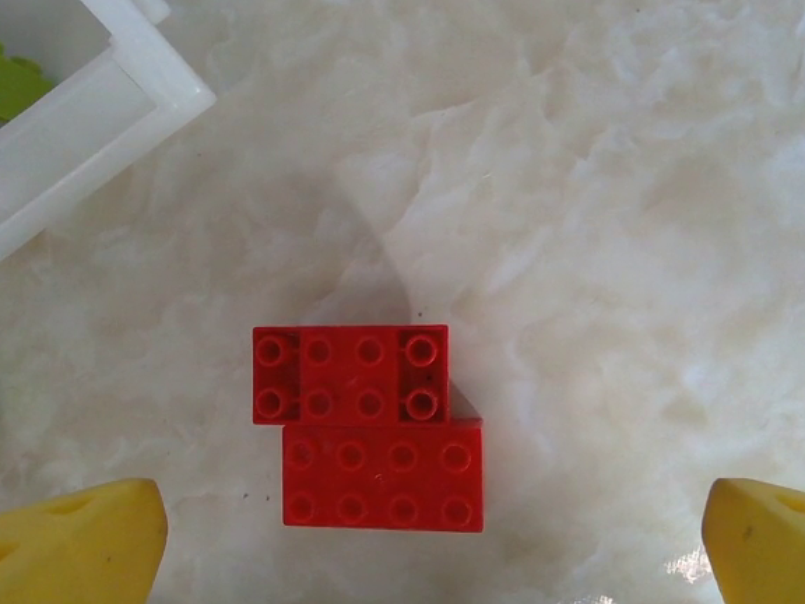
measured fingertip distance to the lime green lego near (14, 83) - 20.9 centimeters
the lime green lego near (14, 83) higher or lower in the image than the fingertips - higher
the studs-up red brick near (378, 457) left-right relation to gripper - left
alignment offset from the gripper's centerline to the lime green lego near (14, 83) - left: 14.7 centimeters, up: 5.8 centimeters
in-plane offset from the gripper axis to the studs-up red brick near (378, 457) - left: 1.7 centimeters, down: 4.5 centimeters
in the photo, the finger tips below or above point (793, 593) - above
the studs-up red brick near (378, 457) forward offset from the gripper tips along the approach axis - 6.2 centimeters
